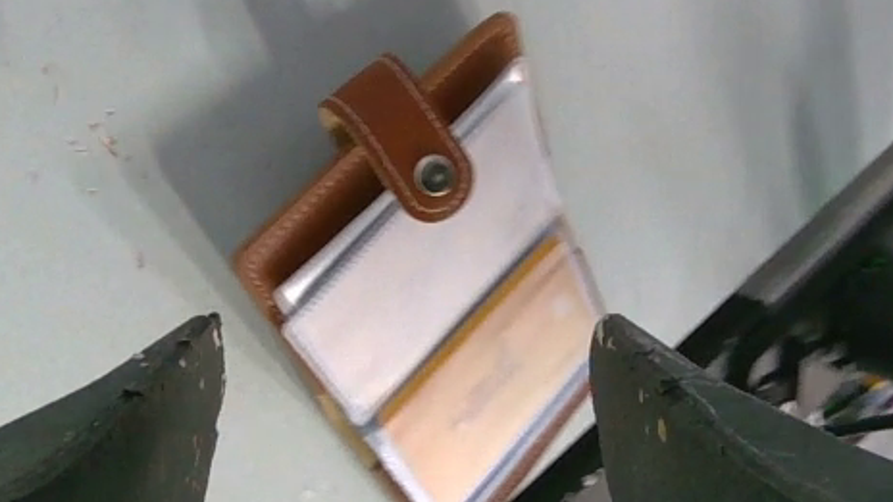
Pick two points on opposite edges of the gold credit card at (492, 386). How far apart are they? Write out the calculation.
Actual size ≈ 9.5 cm
Opposite edges: (401, 484), (588, 283)
Size in pixels = √((588 − 401)² + (484 − 283)²) = 275 px
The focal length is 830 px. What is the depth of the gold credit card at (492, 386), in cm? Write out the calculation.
Distance = focal length × actual size / size in pixels = 830 × 9.5 / 275 = 28.7 cm
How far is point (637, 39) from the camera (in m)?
0.293
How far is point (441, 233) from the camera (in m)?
0.236
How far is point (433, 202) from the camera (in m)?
0.196
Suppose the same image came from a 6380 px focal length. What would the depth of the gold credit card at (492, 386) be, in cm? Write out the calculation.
Distance = focal length × actual size / size in pixels = 6380 × 9.5 / 275 = 220.4 cm
